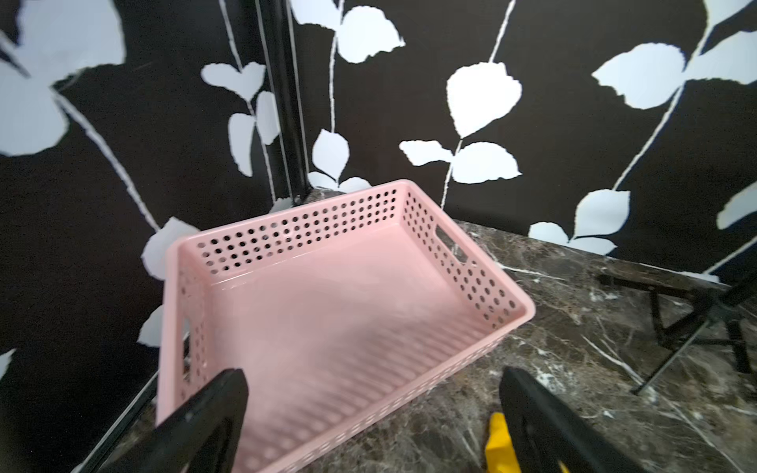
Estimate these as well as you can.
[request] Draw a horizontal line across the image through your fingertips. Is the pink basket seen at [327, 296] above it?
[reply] yes
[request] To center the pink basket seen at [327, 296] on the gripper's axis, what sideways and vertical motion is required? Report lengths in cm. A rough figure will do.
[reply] left by 6, down by 15
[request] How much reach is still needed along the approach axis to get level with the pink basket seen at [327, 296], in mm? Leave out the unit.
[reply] 222
